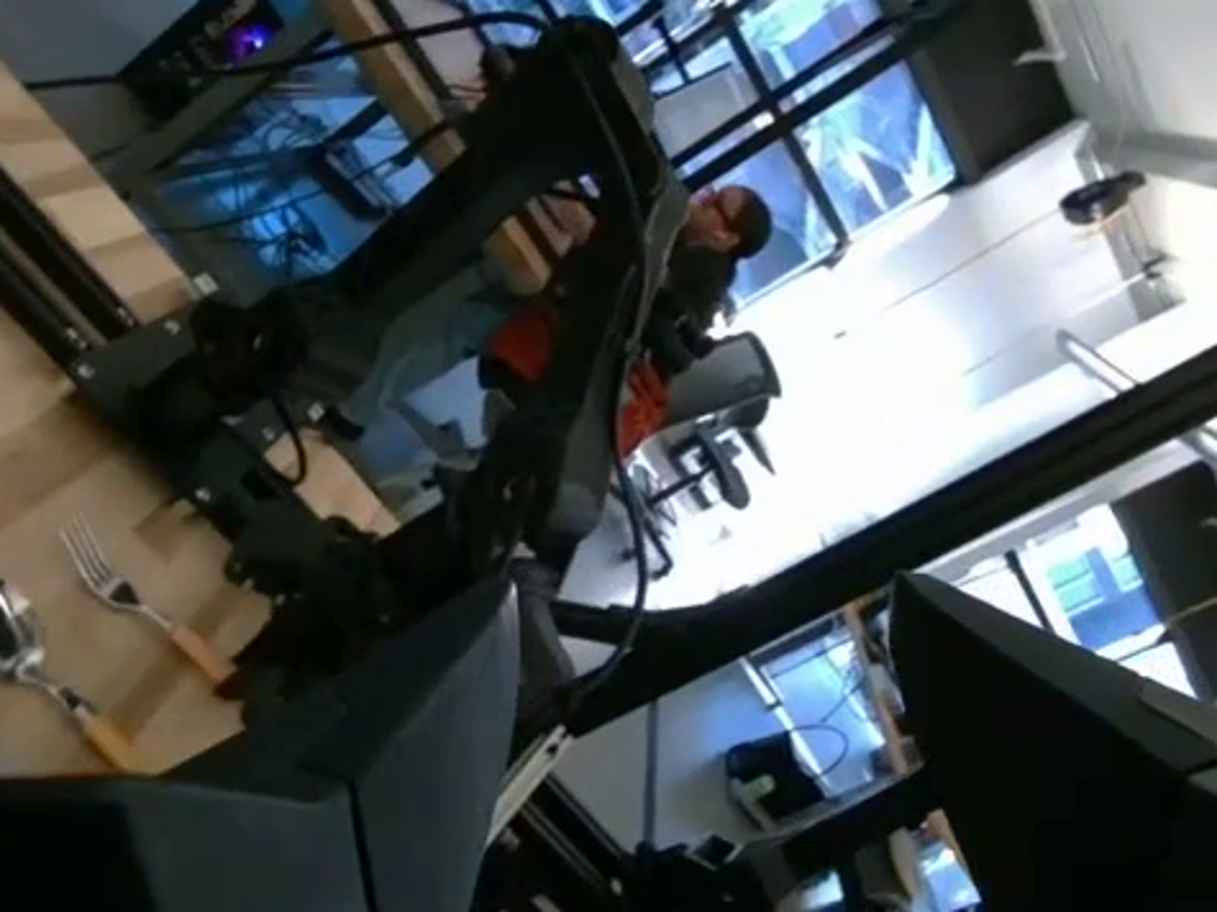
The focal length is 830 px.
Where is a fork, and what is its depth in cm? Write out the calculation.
Pixel: (103, 580)
Endpoints: (61, 529), (217, 682)
Apparent size = sqrt((217 - 61)^2 + (682 - 529)^2) = 219 px
Actual size ≈ 13.2 cm
Depth = focal length * actual size / apparent size = 830 * 13.2 / 219 = 50.0 cm
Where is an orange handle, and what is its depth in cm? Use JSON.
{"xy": [190, 641], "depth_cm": 53.5}
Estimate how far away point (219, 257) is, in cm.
202.4
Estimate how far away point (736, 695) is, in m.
4.392
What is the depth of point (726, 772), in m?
3.733
